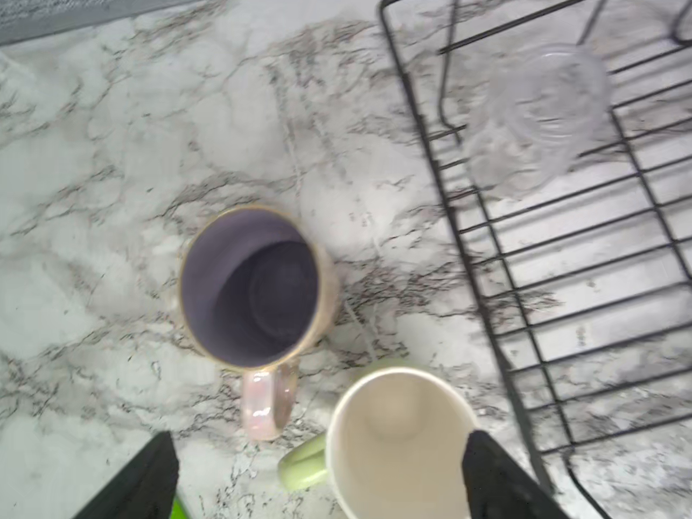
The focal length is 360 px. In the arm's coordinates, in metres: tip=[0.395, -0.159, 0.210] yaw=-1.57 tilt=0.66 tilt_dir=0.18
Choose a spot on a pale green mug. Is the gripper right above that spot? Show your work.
Pale green mug: pixel (398, 439)
Spot straight below the gripper: (346, 363)
Gap right in the picture ≈ 0.038 m
Gap up in the picture ≈ -0.051 m
Picture right, in the arm's axes = (cos(yaw), sin(yaw)) = (cos(-1.57), sin(-1.57)) = (0.001, -1.000)
Picture up, in the arm's axes = (-sin(yaw), cos(yaw)) = (1.000, 0.001)
Move = gap right × picture right + gap up × picture up = 0.038 × (0.001, -1.000) + (-0.051) × (1.000, 0.001) = (-0.051, -0.038) m
Target = tip + move = (0.395, -0.159) + (-0.051, -0.038) = (0.344, -0.197) m
Distance to move = √((-0.051)² + (-0.038)²) = 0.064 m
Lined up (within 0.02 m)? 0.064 ≥ 0.02, so no
